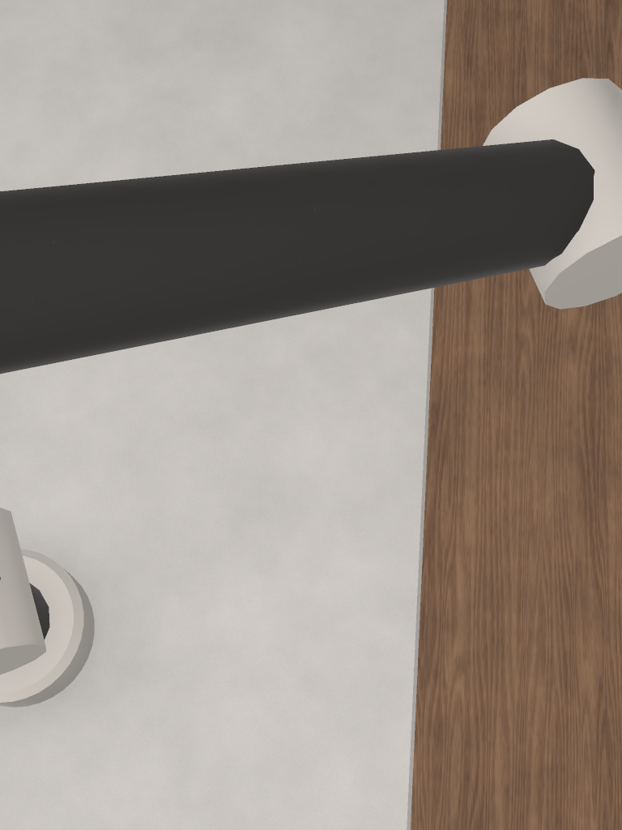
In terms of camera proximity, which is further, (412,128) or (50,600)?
(412,128)

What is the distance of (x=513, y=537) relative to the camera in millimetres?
1413

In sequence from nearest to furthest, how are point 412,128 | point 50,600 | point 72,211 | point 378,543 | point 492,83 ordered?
point 72,211, point 50,600, point 378,543, point 412,128, point 492,83

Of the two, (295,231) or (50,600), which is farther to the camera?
(50,600)

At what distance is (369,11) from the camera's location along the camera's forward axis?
67.6 centimetres

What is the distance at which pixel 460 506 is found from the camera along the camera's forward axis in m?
1.427

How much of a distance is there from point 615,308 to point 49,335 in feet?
4.496

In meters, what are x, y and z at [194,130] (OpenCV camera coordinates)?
(-0.070, -0.171, 0.647)

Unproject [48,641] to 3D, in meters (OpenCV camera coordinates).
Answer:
(-0.125, 0.108, 0.512)

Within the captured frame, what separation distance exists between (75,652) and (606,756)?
3.233ft

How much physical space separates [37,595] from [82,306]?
0.284 metres

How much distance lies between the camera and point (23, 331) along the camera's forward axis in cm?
24.5

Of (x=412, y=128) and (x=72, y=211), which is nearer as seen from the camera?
(x=72, y=211)

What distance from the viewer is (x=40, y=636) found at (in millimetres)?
445

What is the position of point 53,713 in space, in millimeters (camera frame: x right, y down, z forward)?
(-128, 148, 534)

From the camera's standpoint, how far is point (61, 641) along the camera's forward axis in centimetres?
51.1

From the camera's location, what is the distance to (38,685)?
0.506 meters

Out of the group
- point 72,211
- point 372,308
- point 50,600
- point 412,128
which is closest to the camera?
point 72,211

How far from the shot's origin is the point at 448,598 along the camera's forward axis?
4.550 feet

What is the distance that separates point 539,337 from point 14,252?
132.8cm

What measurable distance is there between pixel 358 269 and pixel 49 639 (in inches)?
11.44

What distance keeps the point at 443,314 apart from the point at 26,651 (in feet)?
3.758

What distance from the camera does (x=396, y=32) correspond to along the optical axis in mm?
671
